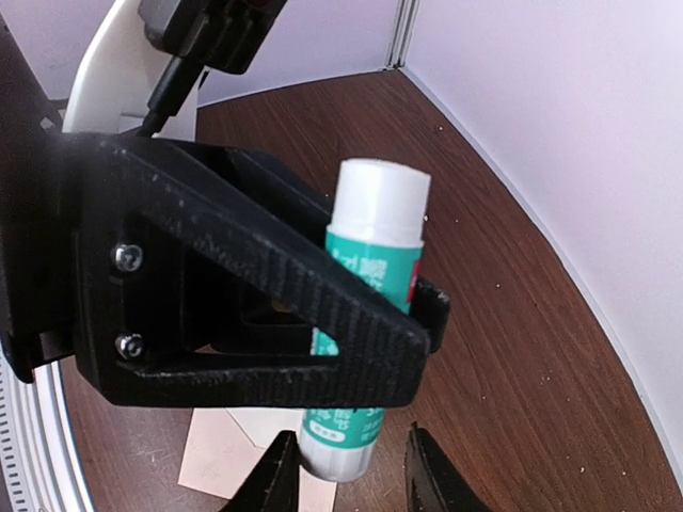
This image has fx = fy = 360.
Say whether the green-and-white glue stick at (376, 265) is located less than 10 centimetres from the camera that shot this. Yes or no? Yes
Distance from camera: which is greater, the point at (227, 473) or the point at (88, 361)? The point at (227, 473)
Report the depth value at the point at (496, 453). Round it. Approximately 35 centimetres
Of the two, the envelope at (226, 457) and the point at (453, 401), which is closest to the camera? The envelope at (226, 457)
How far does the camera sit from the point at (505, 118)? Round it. Approximately 56 centimetres
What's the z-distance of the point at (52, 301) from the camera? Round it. Approximately 7 centimetres
